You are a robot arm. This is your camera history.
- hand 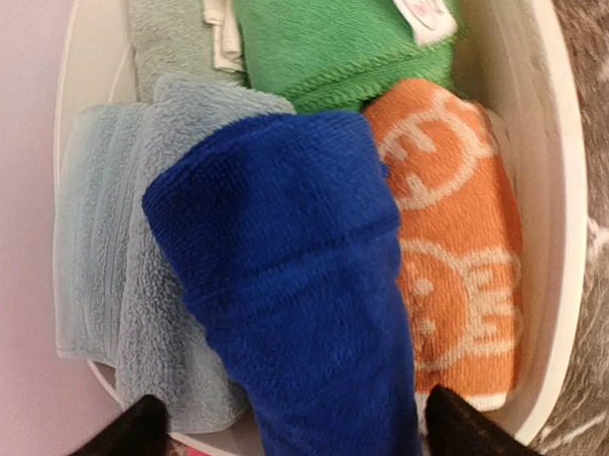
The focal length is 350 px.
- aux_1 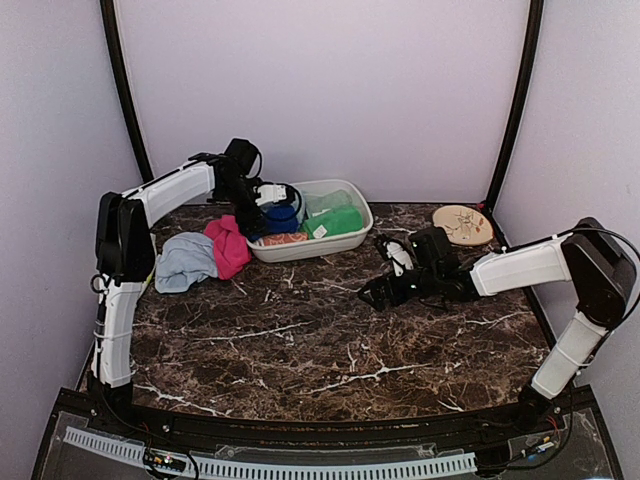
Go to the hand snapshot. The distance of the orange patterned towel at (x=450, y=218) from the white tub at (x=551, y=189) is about 38mm.
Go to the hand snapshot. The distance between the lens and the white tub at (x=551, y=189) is 93mm.
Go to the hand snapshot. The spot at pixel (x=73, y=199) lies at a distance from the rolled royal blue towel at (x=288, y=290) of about 144mm.
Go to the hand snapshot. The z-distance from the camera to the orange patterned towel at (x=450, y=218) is 116mm.
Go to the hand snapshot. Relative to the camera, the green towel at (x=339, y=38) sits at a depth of 122mm.
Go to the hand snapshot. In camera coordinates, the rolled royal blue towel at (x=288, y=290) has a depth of 91mm.
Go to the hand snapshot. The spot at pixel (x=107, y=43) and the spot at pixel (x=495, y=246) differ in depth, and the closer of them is the spot at pixel (x=495, y=246).
